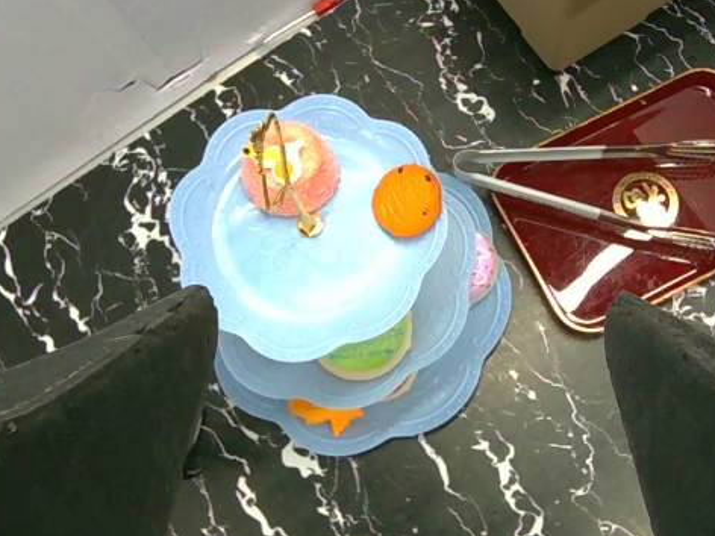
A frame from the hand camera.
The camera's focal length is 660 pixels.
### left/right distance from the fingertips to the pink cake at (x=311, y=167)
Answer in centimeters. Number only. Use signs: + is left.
5.7

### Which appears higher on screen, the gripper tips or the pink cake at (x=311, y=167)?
The pink cake at (x=311, y=167)

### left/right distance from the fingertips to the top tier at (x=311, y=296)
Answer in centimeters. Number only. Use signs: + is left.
5.7

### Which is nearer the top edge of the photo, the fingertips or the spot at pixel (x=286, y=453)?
The fingertips

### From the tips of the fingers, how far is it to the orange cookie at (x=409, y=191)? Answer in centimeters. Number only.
23.0

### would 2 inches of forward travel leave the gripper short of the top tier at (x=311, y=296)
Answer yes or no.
Yes

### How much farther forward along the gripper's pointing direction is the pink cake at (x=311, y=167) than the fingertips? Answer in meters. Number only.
0.173

